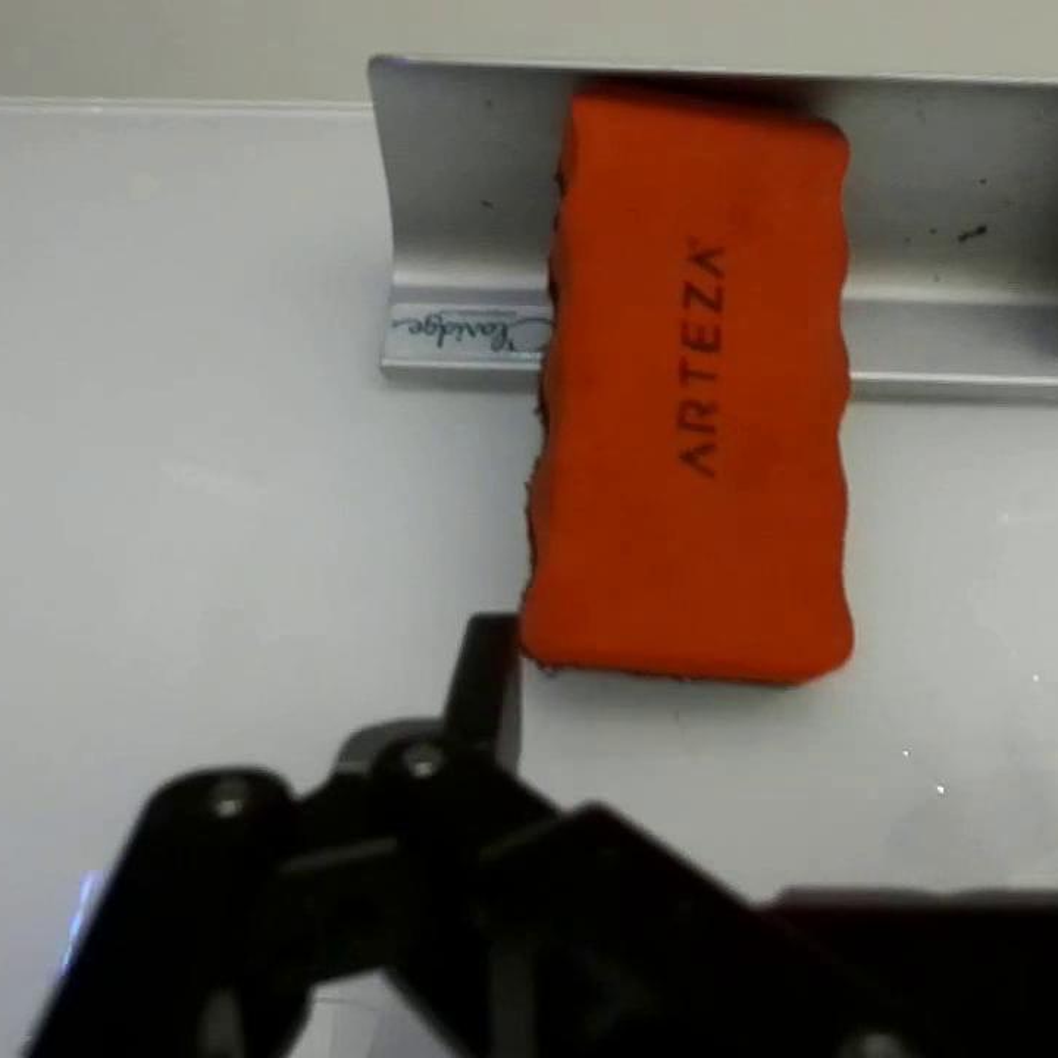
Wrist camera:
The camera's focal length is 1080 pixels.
What's the depth of the orange eraser located at [697, 387] in this frame?
around 18.8cm
Determine whether the orange eraser located at [697, 387] is wider than 10cm. Answer yes or no.
no
